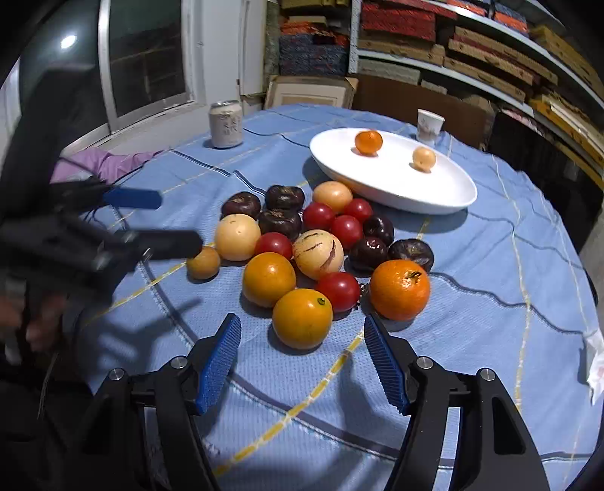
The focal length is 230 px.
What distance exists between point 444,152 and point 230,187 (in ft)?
1.68

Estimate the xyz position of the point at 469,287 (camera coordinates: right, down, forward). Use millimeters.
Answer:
(159, 29, 180)

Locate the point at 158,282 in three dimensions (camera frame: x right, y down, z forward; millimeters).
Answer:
(-127, 22, 175)

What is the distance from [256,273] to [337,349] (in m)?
0.07

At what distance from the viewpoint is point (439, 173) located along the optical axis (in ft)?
1.06

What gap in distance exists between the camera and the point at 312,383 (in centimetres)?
12.7

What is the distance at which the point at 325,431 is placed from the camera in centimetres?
10.2

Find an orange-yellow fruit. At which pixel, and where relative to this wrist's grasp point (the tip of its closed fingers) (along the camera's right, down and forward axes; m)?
[302,318], offset (-0.002, -0.003, -0.003)

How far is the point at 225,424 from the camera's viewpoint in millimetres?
102

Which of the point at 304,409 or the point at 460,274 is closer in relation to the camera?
the point at 304,409

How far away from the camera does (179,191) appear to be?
0.923 feet

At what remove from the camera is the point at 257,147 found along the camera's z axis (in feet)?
1.28

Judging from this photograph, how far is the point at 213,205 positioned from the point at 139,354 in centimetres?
17.8

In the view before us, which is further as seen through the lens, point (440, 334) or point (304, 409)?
point (440, 334)

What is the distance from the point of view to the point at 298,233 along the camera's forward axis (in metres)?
0.21

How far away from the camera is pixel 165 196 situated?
0.27 m

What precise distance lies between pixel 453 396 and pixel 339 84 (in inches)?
62.42

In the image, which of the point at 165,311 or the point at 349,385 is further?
the point at 165,311
